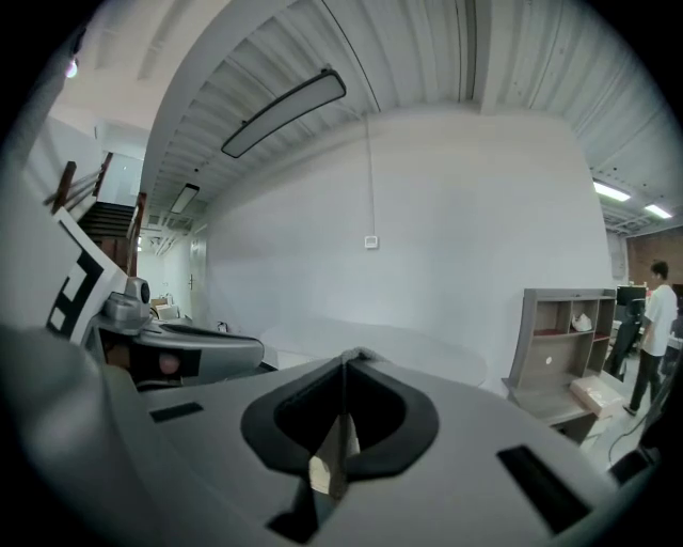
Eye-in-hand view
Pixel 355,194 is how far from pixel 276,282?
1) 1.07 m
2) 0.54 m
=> 1)
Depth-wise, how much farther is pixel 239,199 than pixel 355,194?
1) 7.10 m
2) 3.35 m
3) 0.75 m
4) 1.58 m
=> 3)
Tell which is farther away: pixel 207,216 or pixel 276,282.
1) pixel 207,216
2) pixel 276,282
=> 1)
